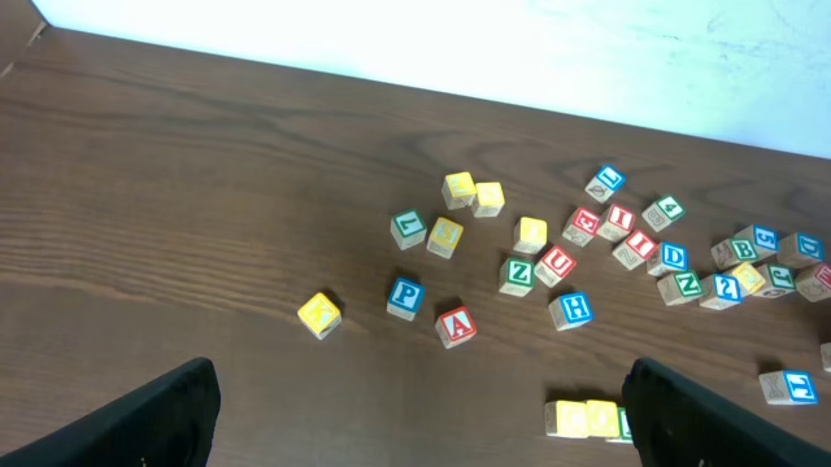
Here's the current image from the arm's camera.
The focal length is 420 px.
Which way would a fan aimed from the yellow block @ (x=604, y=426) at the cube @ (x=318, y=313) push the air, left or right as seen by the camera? Left.
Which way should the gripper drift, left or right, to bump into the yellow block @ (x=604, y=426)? Right.
